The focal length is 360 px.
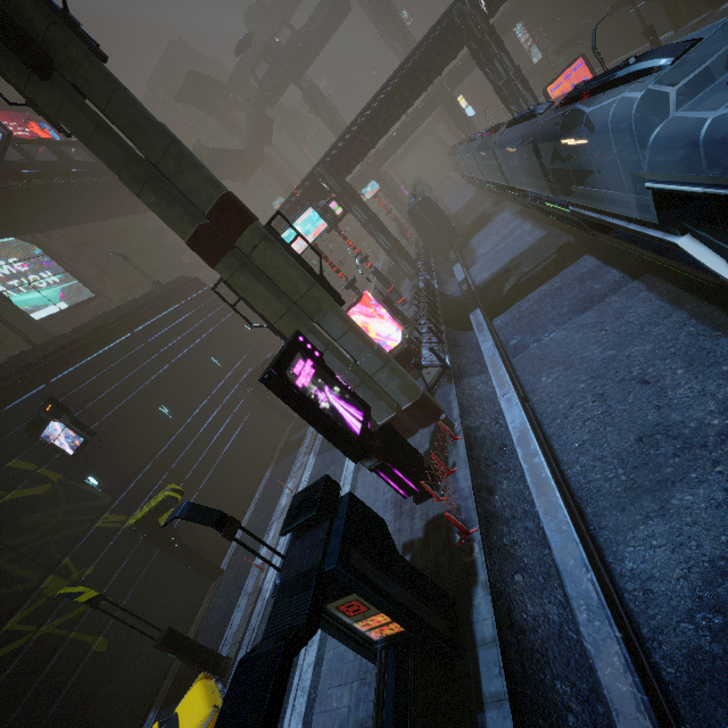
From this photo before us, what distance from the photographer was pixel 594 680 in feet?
18.6

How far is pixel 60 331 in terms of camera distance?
3034 centimetres

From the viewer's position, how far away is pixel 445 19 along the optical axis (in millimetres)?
23453

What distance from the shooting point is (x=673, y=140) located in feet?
28.3

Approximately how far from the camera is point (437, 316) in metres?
20.9

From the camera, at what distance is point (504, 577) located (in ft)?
25.9

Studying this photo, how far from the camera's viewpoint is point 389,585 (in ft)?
22.1

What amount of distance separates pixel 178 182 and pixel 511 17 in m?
56.0

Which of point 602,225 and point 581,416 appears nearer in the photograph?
point 581,416

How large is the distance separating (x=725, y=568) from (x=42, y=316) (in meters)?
40.6

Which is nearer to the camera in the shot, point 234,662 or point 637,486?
point 637,486

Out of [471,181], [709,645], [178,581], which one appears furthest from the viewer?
[471,181]

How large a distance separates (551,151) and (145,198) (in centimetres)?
1392

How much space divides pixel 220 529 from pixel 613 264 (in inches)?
642

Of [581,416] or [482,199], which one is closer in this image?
[581,416]

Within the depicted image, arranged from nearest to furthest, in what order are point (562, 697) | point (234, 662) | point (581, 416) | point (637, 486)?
point (562, 697) → point (637, 486) → point (581, 416) → point (234, 662)

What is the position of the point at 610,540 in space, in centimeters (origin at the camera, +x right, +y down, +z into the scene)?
(513, 369, 759)

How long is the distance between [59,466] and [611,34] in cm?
5619

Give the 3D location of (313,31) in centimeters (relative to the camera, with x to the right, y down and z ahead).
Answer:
(-714, -4696, 5138)

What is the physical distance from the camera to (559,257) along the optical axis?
18.2m

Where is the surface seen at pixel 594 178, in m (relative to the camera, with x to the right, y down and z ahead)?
(7.97, -6.44, 12.60)

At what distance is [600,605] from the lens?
20.7ft

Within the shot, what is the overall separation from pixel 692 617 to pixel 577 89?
507 inches
